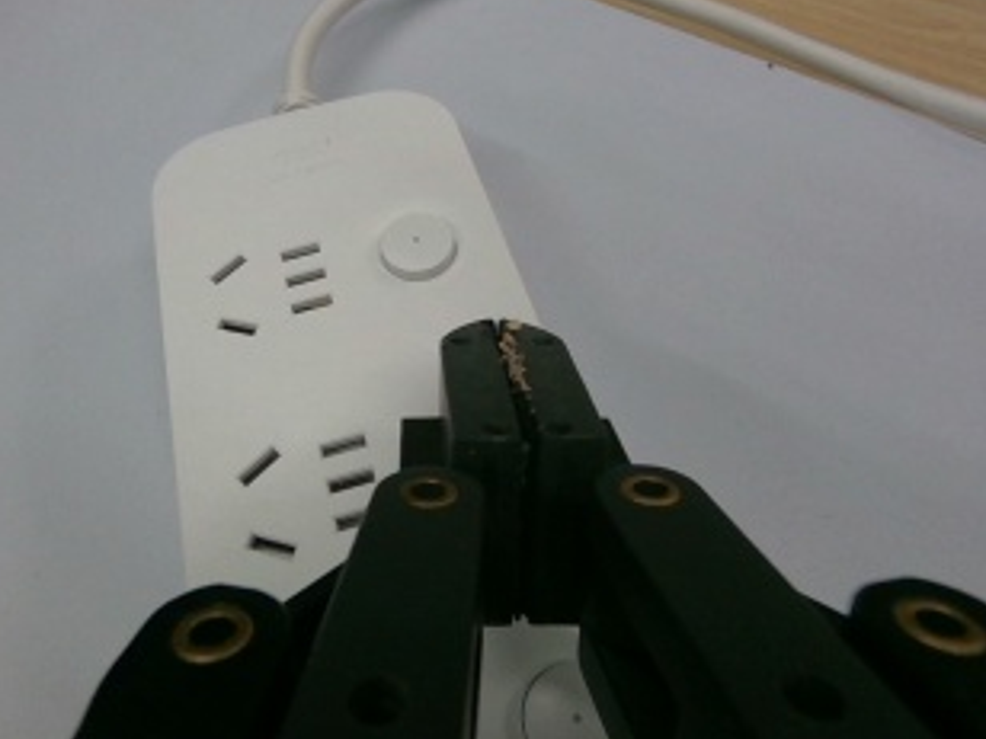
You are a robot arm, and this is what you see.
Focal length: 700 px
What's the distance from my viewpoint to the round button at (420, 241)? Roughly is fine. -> 0.13 meters
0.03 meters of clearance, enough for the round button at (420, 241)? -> yep
